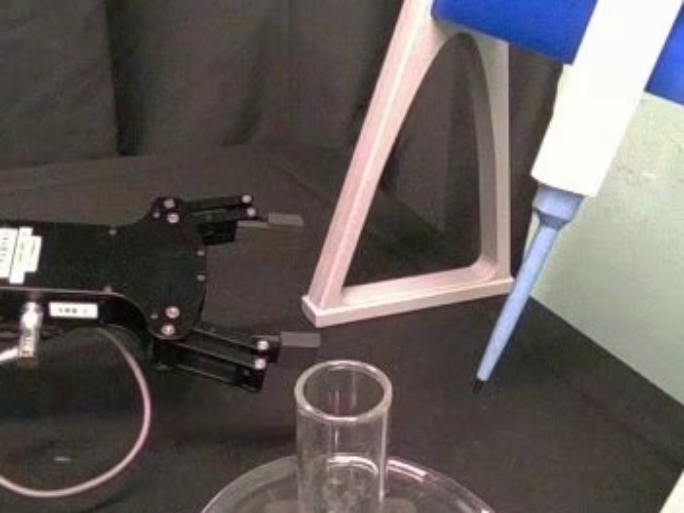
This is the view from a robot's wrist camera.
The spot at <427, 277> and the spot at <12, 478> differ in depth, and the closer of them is the spot at <12, 478>.
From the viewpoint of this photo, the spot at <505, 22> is 40.5 centimetres away.
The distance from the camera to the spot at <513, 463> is 42.8 centimetres.
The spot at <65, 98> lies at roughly 71.3 centimetres from the camera.
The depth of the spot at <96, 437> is 40.1 centimetres.
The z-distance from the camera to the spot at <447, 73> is 86.6 centimetres.
